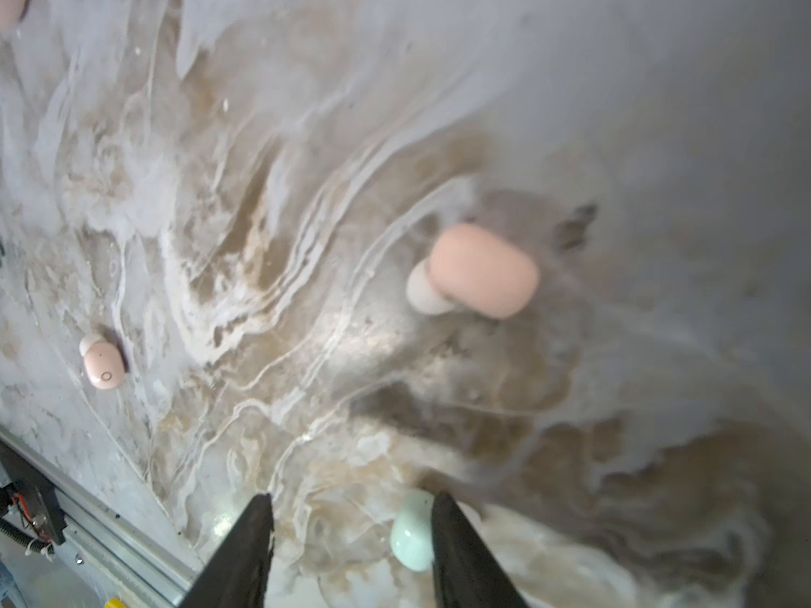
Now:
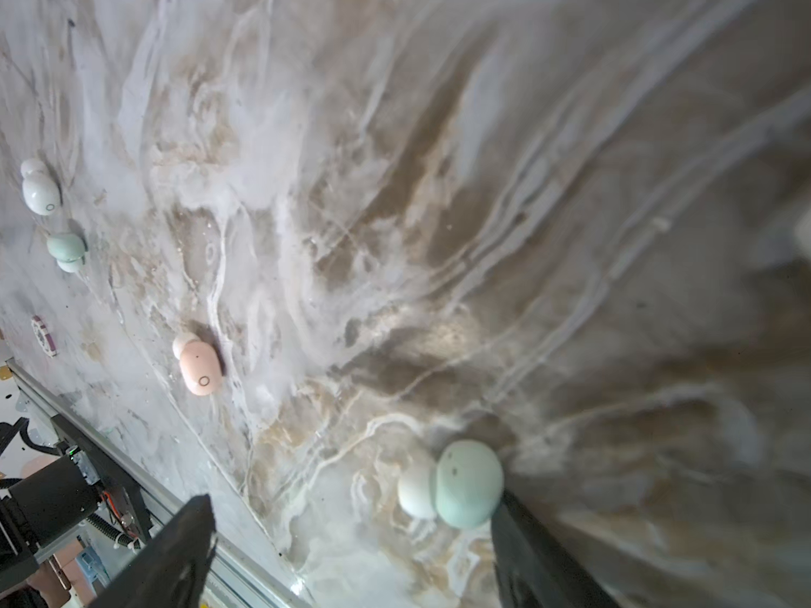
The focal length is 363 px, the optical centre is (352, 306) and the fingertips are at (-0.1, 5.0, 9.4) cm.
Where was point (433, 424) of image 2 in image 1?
[273, 405]
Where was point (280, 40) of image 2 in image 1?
[157, 118]
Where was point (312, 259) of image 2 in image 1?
[188, 279]
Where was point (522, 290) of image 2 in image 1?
[311, 309]
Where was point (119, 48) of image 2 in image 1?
[36, 94]
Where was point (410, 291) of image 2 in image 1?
[251, 307]
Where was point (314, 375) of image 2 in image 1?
[195, 370]
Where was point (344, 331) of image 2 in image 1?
[213, 335]
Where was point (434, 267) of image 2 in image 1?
[263, 290]
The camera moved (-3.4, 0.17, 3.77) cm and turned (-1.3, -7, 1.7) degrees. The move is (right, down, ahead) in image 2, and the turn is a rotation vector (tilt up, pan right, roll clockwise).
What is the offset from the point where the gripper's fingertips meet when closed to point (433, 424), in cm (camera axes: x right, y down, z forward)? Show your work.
Same point in image 1: (273, 405)
Lens distortion: small
Without the rotation = (273, 405) rotated by (1.3, 7, -1.7) degrees = (322, 396)
Parallax in x = 322 - 433 = -111 px
Pixels from centre = 322 - 352 = -30 px
Depth = (focal length * move right - pixels from centre * move ahead) / parallax = (363 * (-3.4) - (-30) * 3.77) / (-111) = (-1234.2 - (-113.1)) / (-111) = -1121.1 / (-111) = 10.1 cm
Right of the camera: about 2.2 cm
Down from the camera: about 3.1 cm
Offset = (right, down, depth) - fingertips = (2.2, 3.1, 10.1) - (-0.1, 5.0, 9.4) = (2.3, -1.9, 0.7) cm
Between the fingers? maybe
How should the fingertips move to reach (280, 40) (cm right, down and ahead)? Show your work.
Same point in image 1: (157, 118)
Lens distortion: small
Without the rotation = (157, 118) rotated by (1.3, 7, -1.7) degrees = (204, 123)
Parallax in y = 123 - 40 = 83 px
Pixels from centre = 123 - 306 = -183 px
Depth = (focal length * move down - pixels from centre * move ahead) / parallax = (363 * 0.17 - (-183) * 3.77) / 83 = (61.71 - (-689.91)) / 83 = 751.62 / 83 = 9.1 cm
Right of the camera: about -1.8 cm
Down from the camera: about -6.2 cm
Offset = (right, down, depth) - fingertips = (-1.8, -6.2, 9.1) - (-0.1, 5.0, 9.4) = (-1.7, -11.2, -0.3) cm
Between the fingers? no
